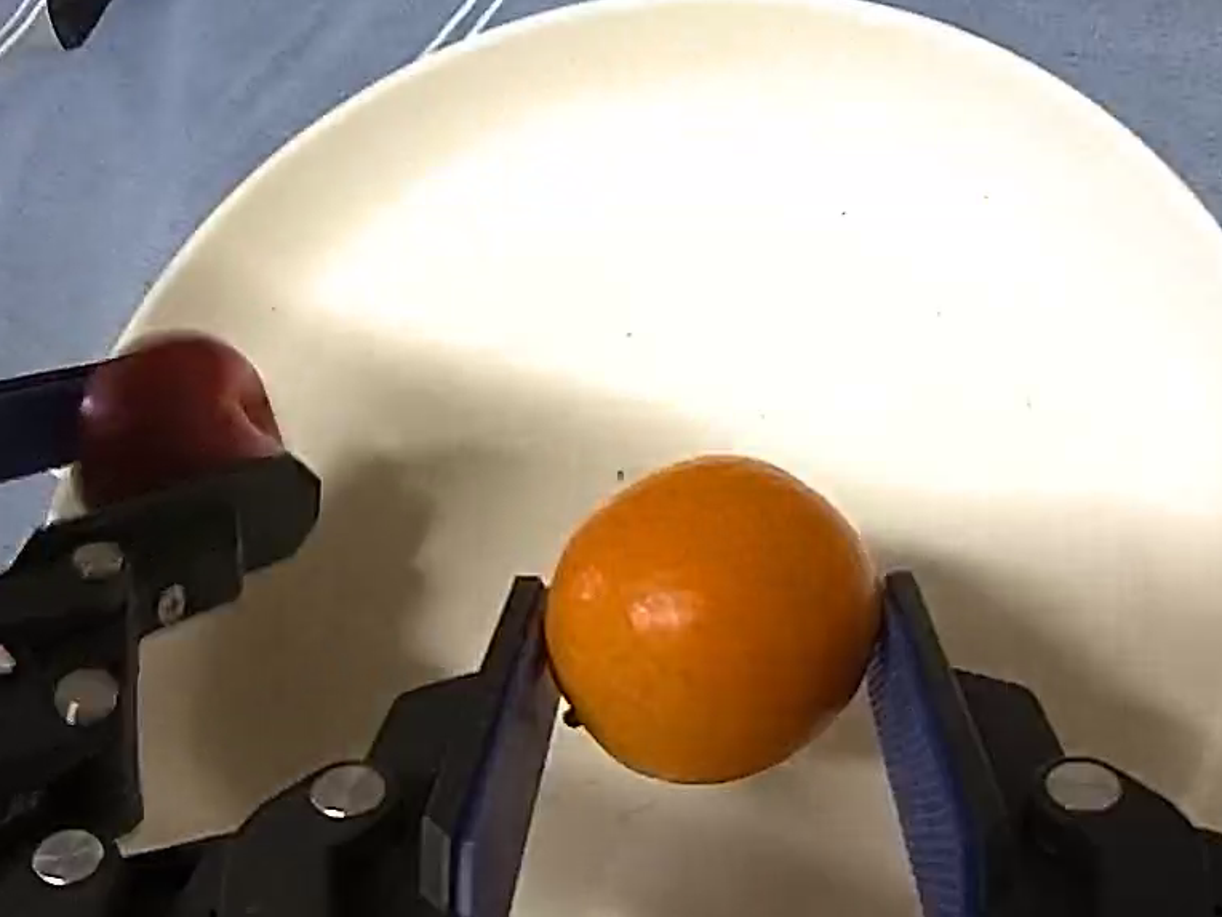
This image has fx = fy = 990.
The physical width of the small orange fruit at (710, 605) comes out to 1.4 inches.
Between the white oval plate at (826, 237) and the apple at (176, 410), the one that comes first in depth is the apple.
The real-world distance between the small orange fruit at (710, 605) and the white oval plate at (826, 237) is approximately 5.0 inches.
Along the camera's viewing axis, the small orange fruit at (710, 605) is 3.8 inches out.
